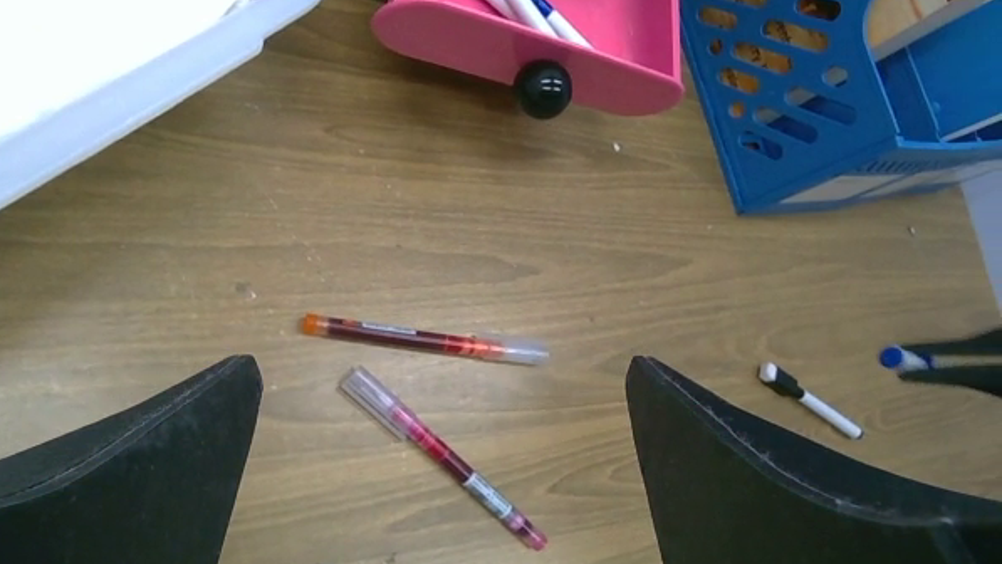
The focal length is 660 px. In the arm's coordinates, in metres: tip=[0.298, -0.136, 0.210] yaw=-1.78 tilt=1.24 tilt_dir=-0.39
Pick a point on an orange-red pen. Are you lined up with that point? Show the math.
Orange-red pen: pixel (423, 336)
Spot straight below the gripper: (269, 447)
Gap right in the picture ≈ 0.073 m
Gap up in the picture ≈ 0.060 m
Picture right, in the arm's axes = (cos(yaw), sin(yaw)) = (cos(-1.78), sin(-1.78)) = (-0.208, -0.978)
Picture up, in the arm's axes = (-sin(yaw), cos(yaw)) = (0.978, -0.208)
Move = gap right · picture right + gap up · picture up = 0.073 · (-0.208, -0.978) + 0.060 · (0.978, -0.208) = (0.043, -0.084) m
Target = tip + move = (0.298, -0.136) + (0.043, -0.084) = (0.341, -0.220) m
Distance to move = √(0.043² + (-0.084)²) = 0.094 m
Lined up (within 0.02 m)? 0.094 ≥ 0.02, so no
